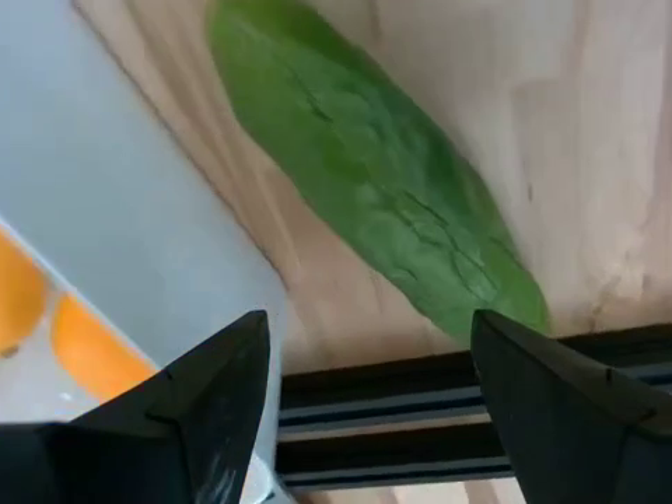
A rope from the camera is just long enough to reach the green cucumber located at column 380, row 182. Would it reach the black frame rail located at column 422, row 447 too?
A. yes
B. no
B
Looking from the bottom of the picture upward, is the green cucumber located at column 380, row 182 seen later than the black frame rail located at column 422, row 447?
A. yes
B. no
A
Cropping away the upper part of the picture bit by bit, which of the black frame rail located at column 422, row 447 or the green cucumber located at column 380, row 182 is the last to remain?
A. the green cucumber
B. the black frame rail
B
